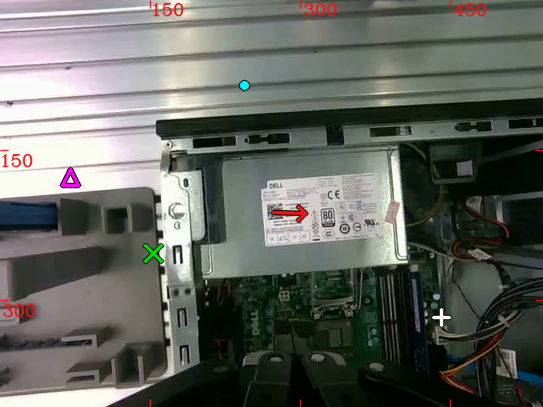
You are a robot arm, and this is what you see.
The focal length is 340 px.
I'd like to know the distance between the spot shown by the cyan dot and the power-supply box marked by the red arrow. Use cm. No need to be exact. Approx. 23 cm.
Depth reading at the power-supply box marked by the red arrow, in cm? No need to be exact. Approx. 22 cm.
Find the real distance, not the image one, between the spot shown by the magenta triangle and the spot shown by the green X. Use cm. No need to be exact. Approx. 13 cm.
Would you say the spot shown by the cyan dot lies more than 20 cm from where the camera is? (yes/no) Yes.
